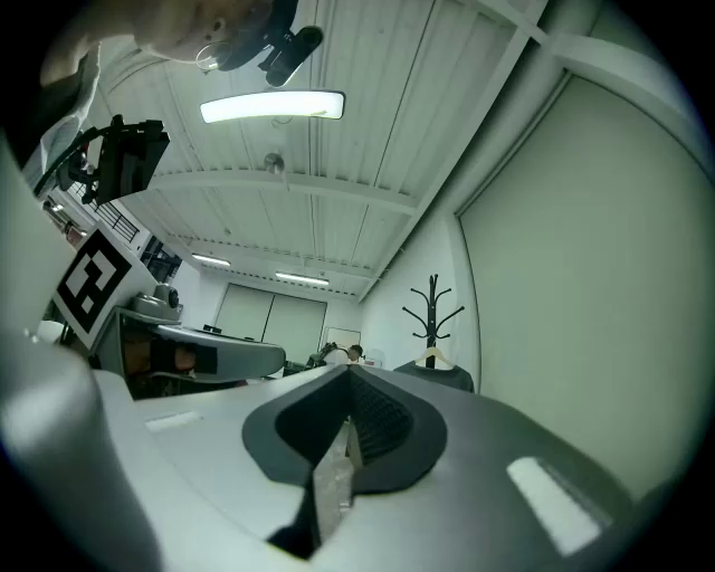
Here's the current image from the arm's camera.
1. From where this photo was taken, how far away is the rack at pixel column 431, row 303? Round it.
around 105 cm
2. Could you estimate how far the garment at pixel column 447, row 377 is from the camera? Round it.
around 79 cm
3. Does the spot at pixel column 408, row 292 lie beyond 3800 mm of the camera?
nope
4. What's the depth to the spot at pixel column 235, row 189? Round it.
around 191 cm
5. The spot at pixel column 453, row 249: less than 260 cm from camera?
yep
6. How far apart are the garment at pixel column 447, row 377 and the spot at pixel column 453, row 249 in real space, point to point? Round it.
around 106 cm
